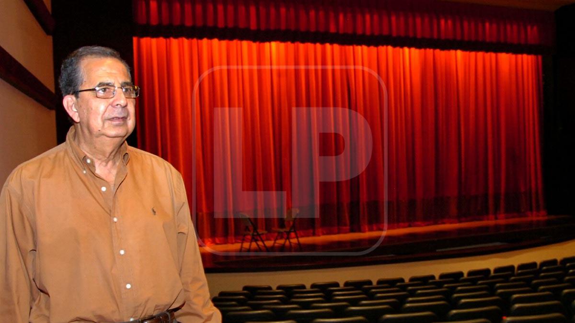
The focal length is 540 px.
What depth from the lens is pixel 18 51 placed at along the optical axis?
16.6 ft

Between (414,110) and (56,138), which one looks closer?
(56,138)

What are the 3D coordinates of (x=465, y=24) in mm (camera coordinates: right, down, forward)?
(3594, -2776, 10961)

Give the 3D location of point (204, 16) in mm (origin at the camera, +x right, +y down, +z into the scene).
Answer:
(-1357, -2384, 8914)

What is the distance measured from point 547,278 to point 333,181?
5.89 metres

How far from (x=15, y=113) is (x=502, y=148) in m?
10.4

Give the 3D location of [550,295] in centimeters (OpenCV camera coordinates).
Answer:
(188, 96, 389)

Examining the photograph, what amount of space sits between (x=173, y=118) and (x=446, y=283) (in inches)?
232

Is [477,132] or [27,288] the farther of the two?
[477,132]

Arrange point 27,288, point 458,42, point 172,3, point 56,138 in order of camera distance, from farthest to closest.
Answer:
point 458,42
point 172,3
point 56,138
point 27,288

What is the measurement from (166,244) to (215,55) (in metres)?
8.60

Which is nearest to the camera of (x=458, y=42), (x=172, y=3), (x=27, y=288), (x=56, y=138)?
(x=27, y=288)

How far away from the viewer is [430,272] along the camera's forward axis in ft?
24.8

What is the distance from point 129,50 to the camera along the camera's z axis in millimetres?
7734

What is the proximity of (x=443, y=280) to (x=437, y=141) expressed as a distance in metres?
6.65

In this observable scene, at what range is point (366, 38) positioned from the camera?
10172 mm

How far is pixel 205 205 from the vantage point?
9766 mm

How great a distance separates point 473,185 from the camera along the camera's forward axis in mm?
11953

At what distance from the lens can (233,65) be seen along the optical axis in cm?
1009

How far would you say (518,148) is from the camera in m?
12.4

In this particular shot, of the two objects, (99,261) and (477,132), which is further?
(477,132)

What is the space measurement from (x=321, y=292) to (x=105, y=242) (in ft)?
12.8

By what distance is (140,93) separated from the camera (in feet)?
29.8
